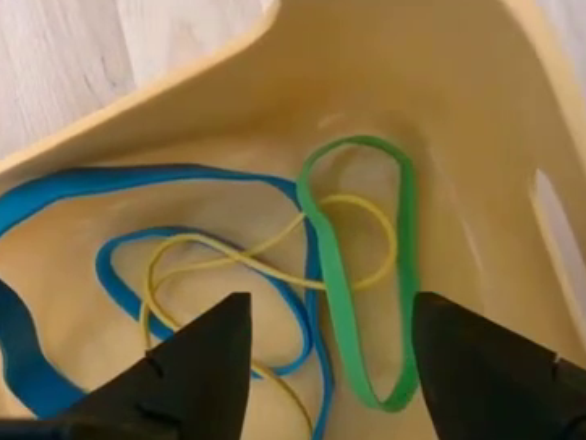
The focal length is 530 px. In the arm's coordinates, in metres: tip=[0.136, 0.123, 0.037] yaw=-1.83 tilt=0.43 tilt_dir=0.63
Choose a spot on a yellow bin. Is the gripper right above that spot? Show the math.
Yellow bin: pixel (382, 59)
Where the gripper would land: (365, 275)
Gap right in the picture ≈ 0.007 m
Gap up in the picture ≈ 0.054 m
Picture right, in the arm's axes = (cos(yaw), sin(yaw)) = (cos(-1.83), sin(-1.83)) = (-0.256, -0.967)
Picture up, in the arm's axes = (-sin(yaw), cos(yaw)) = (0.967, -0.256)
Move = gap right * picture right + gap up * picture up = 0.007 * (-0.256, -0.967) + 0.054 * (0.967, -0.256) = (0.050, -0.021) m
Target = tip + move = (0.136, 0.123) + (0.050, -0.021) = (0.186, 0.102) m
Length of the move = sqrt(0.050^2 + (-0.021)^2) = 0.054 m
Lined up (within 0.02 m)? 0.054 >= 0.02, so no
